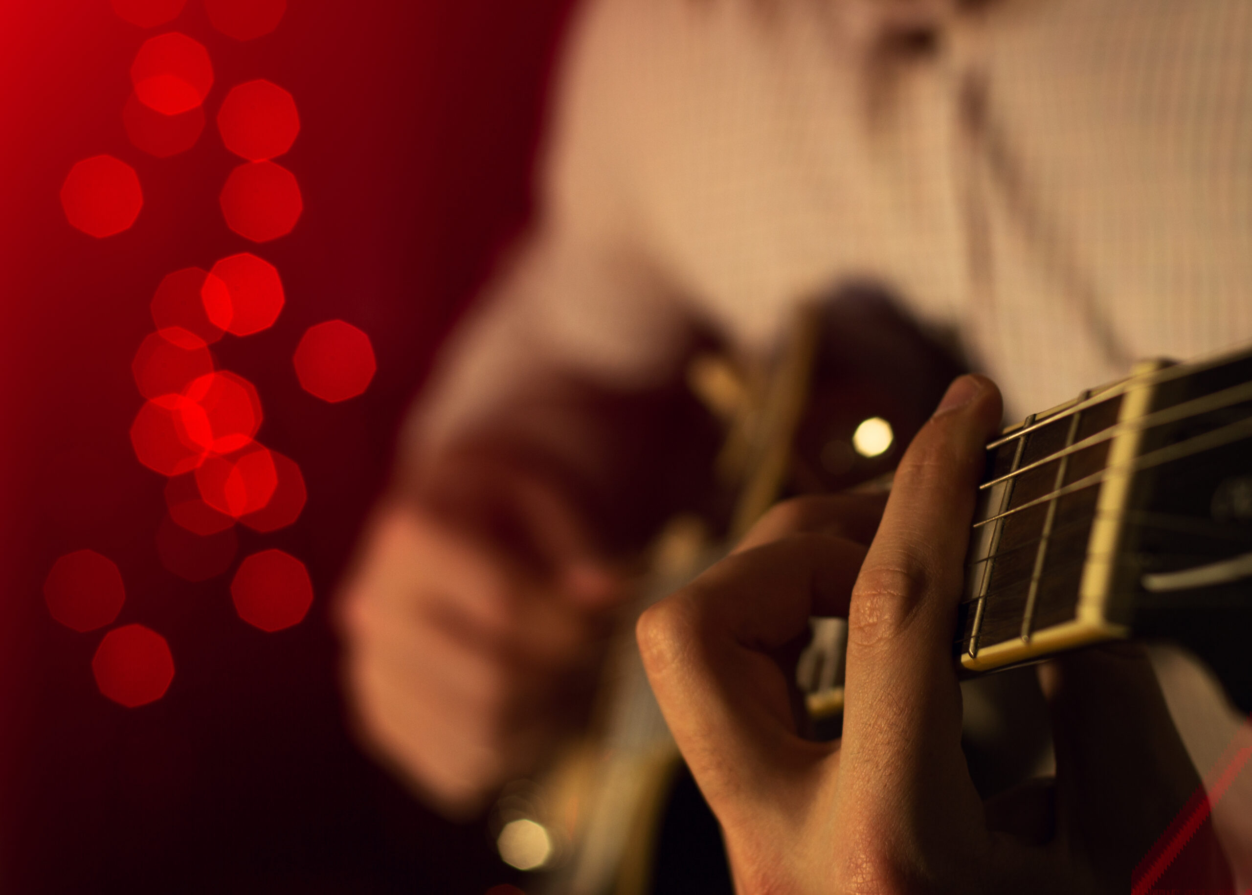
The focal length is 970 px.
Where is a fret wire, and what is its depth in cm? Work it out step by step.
Position in the image: (1047, 533)
Opposite edges: (1022, 638), (1084, 396)
Span in pixels = √((1084 - 1022)² + (638 - 396)²) = 250 px
Real span ≈ 4.2 cm
Depth = focal length × real span / span in pixels = 970 × 4.2 / 250 = 16.3 cm
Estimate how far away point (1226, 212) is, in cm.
20.9
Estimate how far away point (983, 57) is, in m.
0.244
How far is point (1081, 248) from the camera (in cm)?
23.0
